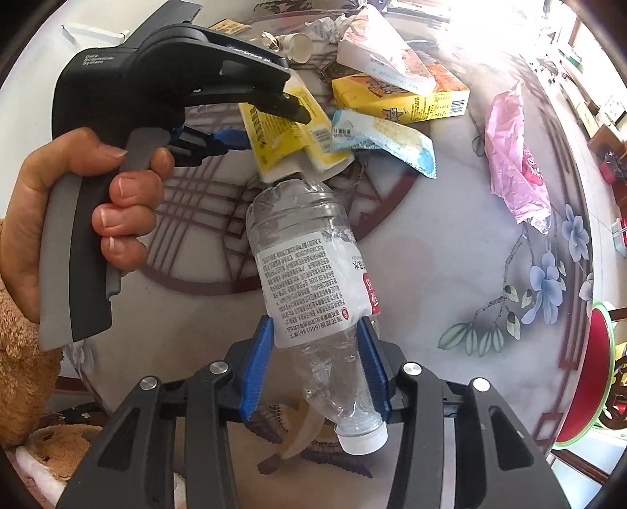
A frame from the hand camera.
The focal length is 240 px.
(1) Is the cap near [363, 441] more than 50 mm from where the picture was taken?
Solution: yes
(2) Camera-to-bottle near [310, 274] range in millimeters? Number only.
Solution: 128
(3) which of the spot at [141, 183] and the spot at [385, 170] does the camera see from farther away
Solution: spot at [385, 170]
(4) I'd like to know how much farther the spot at [242, 248] is than the spot at [412, 297] from where the camera is. Give it in millimeters. Number only.
Solution: 33
